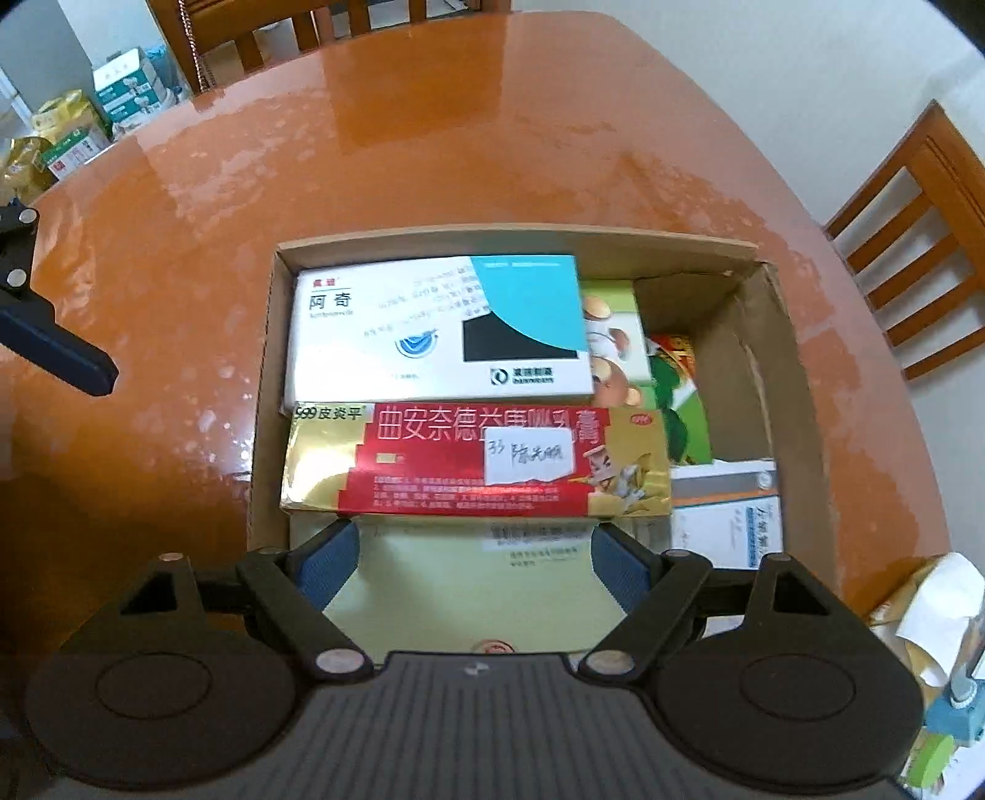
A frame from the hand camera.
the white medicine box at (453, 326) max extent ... 0.11m
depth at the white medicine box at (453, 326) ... 0.16m
